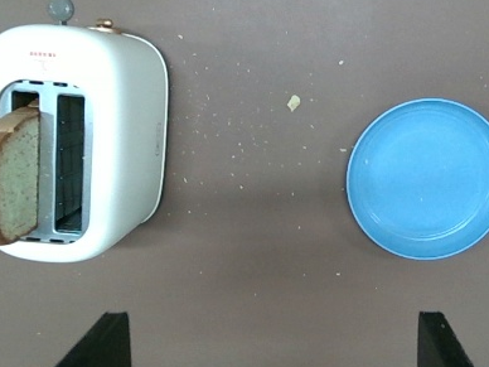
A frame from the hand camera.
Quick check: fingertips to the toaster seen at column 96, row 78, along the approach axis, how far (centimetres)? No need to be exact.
28

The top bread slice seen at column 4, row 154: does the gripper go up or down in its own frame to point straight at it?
up

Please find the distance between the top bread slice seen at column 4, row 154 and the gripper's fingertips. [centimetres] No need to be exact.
33

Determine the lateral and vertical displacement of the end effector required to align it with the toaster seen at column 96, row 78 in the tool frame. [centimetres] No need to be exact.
left by 18 and up by 9

